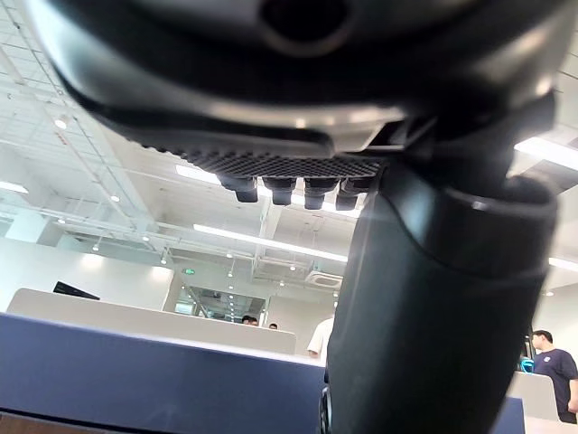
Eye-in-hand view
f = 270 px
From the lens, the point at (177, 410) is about 12.1 cm away.
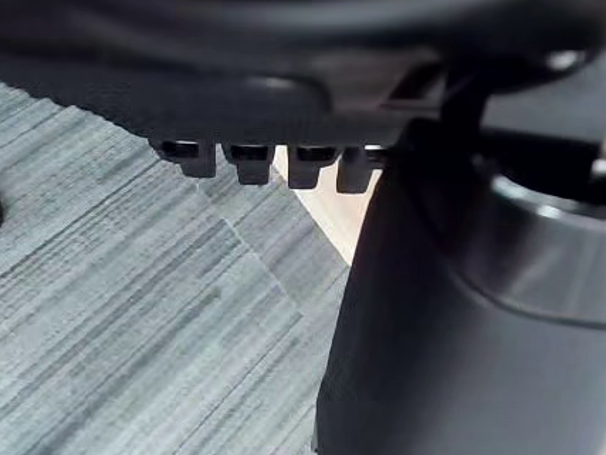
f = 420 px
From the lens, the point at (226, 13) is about 4.1 cm away.
